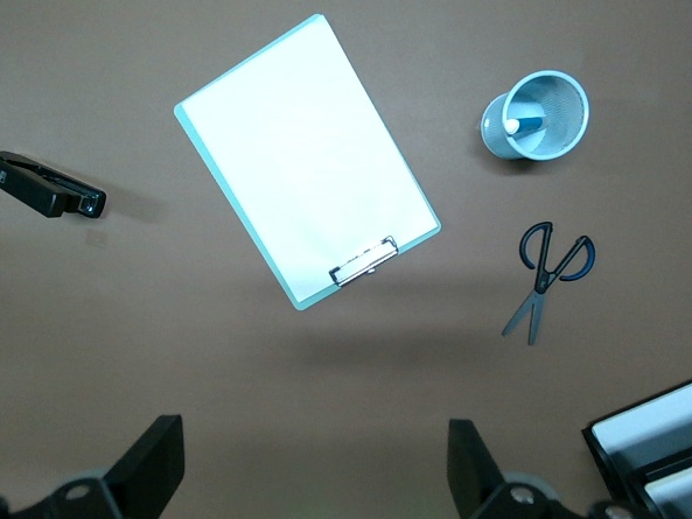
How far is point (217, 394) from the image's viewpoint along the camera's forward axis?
0.63 metres

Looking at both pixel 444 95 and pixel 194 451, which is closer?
pixel 444 95

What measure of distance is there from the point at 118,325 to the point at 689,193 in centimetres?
77.2

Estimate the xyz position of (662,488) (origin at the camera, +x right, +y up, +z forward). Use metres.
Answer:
(0.352, -0.255, 0.492)

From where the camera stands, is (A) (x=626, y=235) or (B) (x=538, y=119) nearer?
(B) (x=538, y=119)

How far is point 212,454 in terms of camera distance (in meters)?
0.65

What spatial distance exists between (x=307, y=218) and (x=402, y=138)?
15.8 centimetres

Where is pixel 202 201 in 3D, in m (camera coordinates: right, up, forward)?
(-0.188, 0.076, 0.594)

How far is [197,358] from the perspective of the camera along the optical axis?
626 millimetres

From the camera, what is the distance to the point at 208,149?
1.914 ft

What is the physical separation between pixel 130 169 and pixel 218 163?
0.12 meters

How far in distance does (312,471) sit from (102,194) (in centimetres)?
47.8

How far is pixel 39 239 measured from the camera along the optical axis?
24.06 inches

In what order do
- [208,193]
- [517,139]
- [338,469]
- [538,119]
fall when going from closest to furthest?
[538,119]
[517,139]
[208,193]
[338,469]

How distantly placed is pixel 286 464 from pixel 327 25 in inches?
23.34

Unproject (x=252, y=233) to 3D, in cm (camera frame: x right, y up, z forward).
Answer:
(-12.3, 3.4, 59.7)

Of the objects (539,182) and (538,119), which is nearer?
(538,119)

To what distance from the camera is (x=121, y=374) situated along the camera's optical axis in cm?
63.5

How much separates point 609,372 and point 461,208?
303 mm

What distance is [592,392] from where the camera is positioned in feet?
1.99

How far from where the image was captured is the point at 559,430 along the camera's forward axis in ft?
2.02

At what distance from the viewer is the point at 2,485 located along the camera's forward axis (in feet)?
2.19

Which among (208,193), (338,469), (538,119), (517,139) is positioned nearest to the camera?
(538,119)
